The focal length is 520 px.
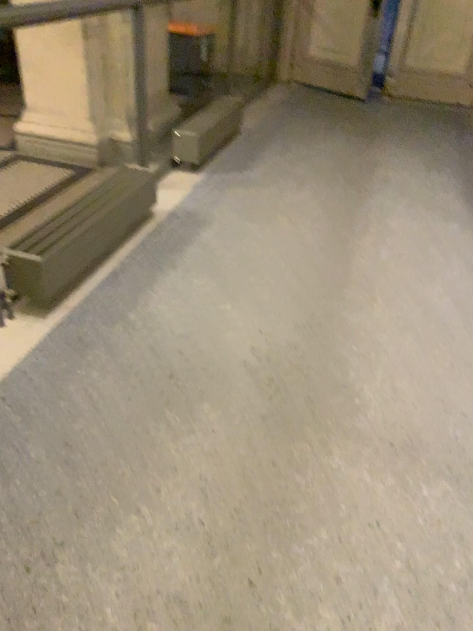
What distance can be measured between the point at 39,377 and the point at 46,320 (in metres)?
0.35

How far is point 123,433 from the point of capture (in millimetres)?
1886

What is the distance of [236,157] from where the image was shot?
456 centimetres

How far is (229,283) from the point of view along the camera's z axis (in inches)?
111

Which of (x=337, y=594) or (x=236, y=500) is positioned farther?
(x=236, y=500)

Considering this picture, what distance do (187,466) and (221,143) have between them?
3320mm

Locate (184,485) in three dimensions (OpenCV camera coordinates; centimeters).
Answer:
(-17, 58, 172)

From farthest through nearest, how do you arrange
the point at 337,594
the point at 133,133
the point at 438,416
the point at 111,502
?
the point at 133,133 → the point at 438,416 → the point at 111,502 → the point at 337,594

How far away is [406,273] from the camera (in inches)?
122

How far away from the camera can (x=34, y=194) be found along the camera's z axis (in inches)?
146

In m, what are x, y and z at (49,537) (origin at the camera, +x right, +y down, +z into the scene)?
(-0.55, 0.67, 1.53)

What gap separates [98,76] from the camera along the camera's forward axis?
12.3 feet

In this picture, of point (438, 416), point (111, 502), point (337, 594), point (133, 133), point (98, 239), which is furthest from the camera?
point (133, 133)

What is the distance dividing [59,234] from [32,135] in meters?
1.52

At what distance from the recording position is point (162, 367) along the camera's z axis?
2209mm

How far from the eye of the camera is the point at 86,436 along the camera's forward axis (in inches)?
73.1

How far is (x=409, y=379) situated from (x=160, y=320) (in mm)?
1164

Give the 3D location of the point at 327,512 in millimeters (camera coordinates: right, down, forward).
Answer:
(295, 653, 1670)

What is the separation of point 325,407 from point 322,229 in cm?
172

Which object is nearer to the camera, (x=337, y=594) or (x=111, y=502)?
(x=337, y=594)

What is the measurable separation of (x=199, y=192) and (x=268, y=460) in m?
2.50

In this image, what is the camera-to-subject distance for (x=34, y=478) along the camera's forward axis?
1697 millimetres

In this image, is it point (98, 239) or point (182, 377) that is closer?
point (182, 377)
